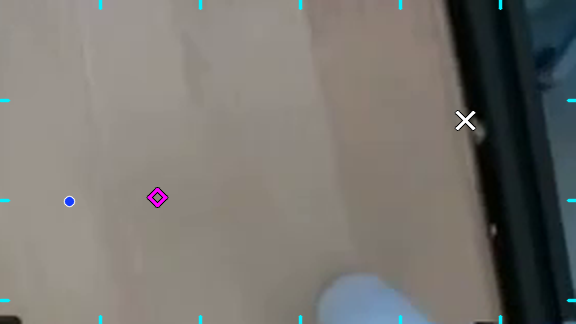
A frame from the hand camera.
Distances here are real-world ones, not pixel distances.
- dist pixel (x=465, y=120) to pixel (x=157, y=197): 12.1 cm
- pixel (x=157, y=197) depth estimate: 25.5 cm
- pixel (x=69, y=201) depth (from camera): 25.2 cm
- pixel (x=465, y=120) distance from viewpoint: 27.1 cm
